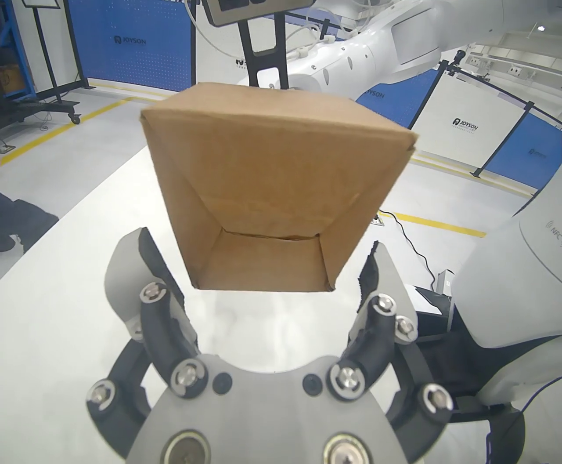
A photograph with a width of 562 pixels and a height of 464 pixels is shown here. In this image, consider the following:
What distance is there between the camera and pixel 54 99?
2.133 m

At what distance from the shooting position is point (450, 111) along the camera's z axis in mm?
2610

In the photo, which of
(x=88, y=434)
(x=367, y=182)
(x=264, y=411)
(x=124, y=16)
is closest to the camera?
(x=264, y=411)

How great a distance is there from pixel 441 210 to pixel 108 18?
421.4 cm

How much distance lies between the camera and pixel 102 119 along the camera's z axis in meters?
2.037

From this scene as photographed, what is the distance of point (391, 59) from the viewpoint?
11.61 inches

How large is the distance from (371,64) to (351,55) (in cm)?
3.9

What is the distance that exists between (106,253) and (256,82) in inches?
13.44

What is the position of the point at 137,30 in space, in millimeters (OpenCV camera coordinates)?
(-1506, -2362, 2202)

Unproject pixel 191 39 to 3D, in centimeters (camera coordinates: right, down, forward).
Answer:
(-87.6, -223.9, 225.6)

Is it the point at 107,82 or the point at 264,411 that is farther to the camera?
the point at 107,82

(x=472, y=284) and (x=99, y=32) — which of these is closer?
(x=472, y=284)

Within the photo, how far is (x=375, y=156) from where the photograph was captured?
0.217 feet

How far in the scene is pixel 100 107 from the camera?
7.310 ft

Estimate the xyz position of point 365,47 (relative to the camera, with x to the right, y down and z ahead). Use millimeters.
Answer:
(134, -260, 274)

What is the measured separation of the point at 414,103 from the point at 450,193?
126.4cm

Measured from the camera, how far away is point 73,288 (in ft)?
0.926

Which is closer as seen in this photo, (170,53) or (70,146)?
(70,146)

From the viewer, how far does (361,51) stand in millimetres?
270

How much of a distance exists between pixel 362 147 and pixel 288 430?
0.080m

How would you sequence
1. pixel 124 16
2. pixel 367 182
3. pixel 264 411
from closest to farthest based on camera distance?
pixel 264 411
pixel 367 182
pixel 124 16

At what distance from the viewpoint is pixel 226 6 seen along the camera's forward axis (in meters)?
0.108

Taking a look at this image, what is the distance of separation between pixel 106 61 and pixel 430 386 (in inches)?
153.44
